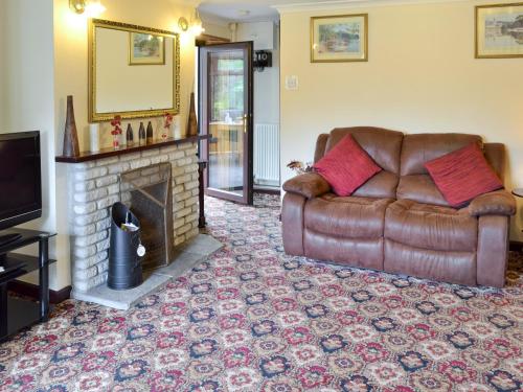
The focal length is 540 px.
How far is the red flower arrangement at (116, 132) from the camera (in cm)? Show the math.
Opposite edges: (116, 115), (117, 148)
Real size ~ 23.6 cm
Size in pixels = sqrt((117 - 116)**2 + (148 - 115)**2) = 33 px
Depth = focal length * real size / size in pixels = 540 * 23.6 / 33 = 386.2 cm
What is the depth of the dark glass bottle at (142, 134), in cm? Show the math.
Opposite edges: (142, 121), (142, 145)
Real size ~ 18.1 cm
Size in pixels = 145 - 121 = 24 px
Depth = focal length * real size / size in pixels = 540 * 18.1 / 24 = 407.2 cm
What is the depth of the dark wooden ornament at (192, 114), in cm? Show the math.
Opposite edges: (191, 92), (191, 136)
Real size ~ 39.3 cm
Size in pixels = 136 - 92 = 44 px
Depth = focal length * real size / size in pixels = 540 * 39.3 / 44 = 482.3 cm
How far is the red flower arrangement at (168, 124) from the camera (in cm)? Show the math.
Opposite edges: (168, 113), (166, 139)
Real size ~ 22.0 cm
Size in pixels = sqrt((168 - 166)**2 + (139 - 113)**2) = 26 px
Depth = focal length * real size / size in pixels = 540 * 22.0 / 26 = 456.9 cm
